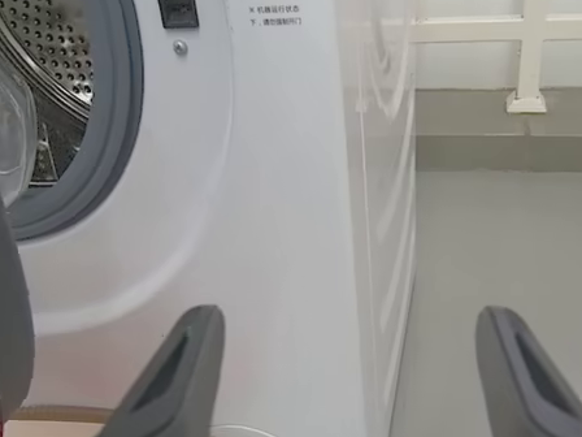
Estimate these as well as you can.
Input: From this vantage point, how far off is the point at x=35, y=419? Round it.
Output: I'd say 22 inches.
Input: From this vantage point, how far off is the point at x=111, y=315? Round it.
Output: I'd say 19 inches.
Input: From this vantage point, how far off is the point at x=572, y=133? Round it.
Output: I'd say 43 inches.
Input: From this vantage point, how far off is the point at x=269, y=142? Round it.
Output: I'd say 15 inches.
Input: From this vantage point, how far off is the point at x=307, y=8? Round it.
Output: I'd say 13 inches.
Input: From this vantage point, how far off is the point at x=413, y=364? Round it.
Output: I'd say 29 inches.
